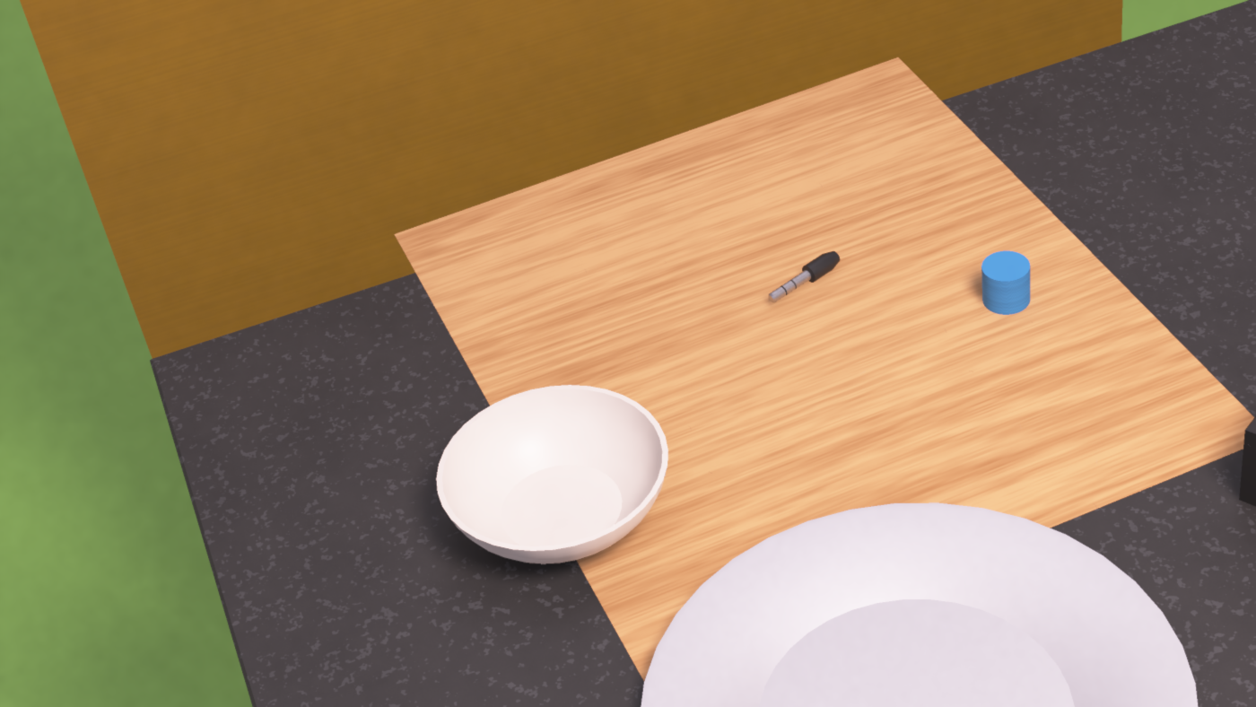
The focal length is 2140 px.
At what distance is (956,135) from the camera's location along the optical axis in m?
1.350

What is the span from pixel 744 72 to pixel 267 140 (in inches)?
15.03

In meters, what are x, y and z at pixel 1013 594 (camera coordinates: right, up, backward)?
(0.189, -0.118, -1.051)

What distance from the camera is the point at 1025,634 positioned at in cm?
103.7

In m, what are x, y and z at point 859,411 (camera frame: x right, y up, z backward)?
(0.127, -0.032, -1.174)

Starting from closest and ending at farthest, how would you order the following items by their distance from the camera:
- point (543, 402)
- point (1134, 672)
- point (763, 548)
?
1. point (1134, 672)
2. point (763, 548)
3. point (543, 402)

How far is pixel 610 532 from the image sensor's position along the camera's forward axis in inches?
42.49

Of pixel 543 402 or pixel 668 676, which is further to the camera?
pixel 543 402

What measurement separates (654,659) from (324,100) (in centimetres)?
68.1

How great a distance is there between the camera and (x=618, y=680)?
3.457ft

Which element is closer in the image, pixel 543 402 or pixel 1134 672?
pixel 1134 672

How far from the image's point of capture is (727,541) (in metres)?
1.114

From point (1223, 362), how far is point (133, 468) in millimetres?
1333

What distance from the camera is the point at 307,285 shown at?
5.502 feet

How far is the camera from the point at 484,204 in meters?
1.360

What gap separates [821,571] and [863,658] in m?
0.056

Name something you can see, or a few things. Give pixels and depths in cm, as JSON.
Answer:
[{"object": "plug", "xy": [807, 274], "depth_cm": 125.4}, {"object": "bowl", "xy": [553, 473], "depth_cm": 116.3}]

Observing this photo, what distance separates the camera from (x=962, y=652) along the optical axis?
1.034 meters
